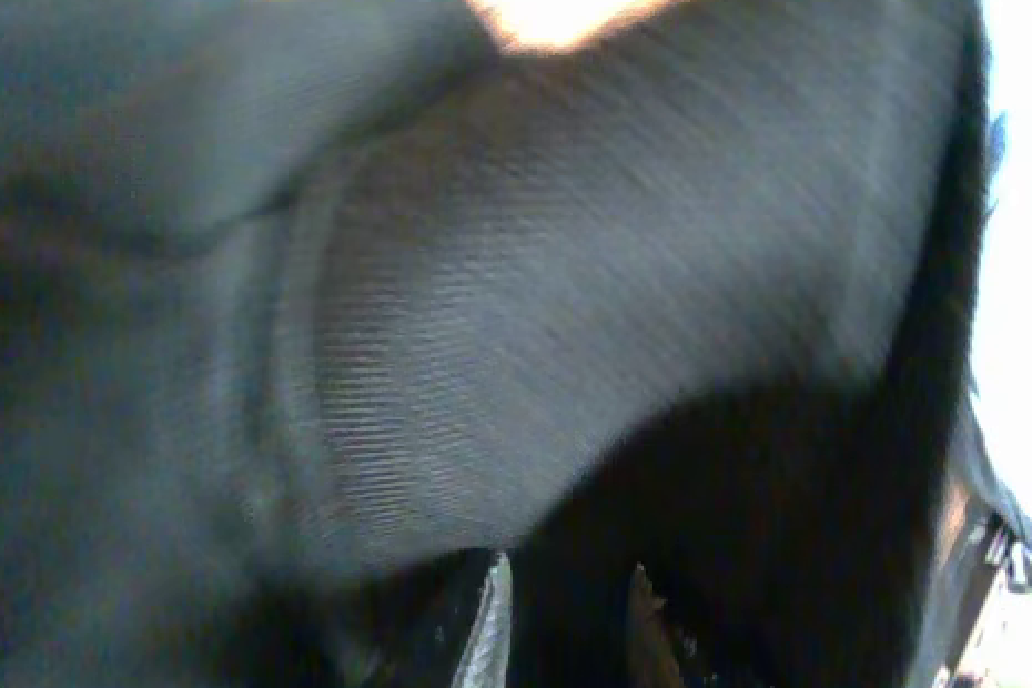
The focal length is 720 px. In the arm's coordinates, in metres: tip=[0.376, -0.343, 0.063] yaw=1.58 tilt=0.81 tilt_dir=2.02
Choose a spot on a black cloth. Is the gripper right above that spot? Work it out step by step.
Black cloth: pixel (338, 287)
Where the gripper would land: (415, 505)
Gap right in the image: about -0.007 m
Gap up in the image: about 0.036 m
Image right, in the arm's axes = (cos(yaw), sin(yaw)) = (cos(1.58), sin(1.58)) = (-0.009, 1.000)
Image up, in the arm's axes = (-sin(yaw), cos(yaw)) = (-1.000, -0.009)
Move = gap right * image right + gap up * image up = -0.007 * (-0.009, 1.000) + 0.036 * (-1.000, -0.009) = (-0.036, -0.007) m
Goal = tip + move = (0.376, -0.343) + (-0.036, -0.007) = (0.340, -0.350) m
Distance to move = sqrt((-0.036)^2 + (-0.007)^2) = 0.037 m
Lined up (within 0.02 m)? 0.037 >= 0.02, so no
